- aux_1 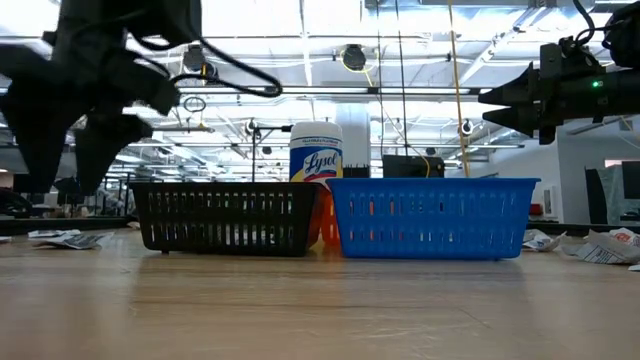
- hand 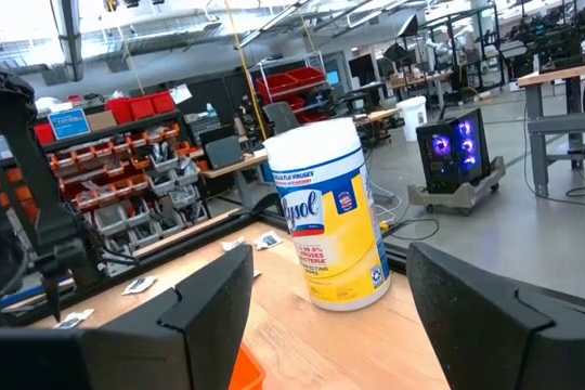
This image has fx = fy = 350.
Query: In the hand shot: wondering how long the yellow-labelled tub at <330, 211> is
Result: 21.7 centimeters
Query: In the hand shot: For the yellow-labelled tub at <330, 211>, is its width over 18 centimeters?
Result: no
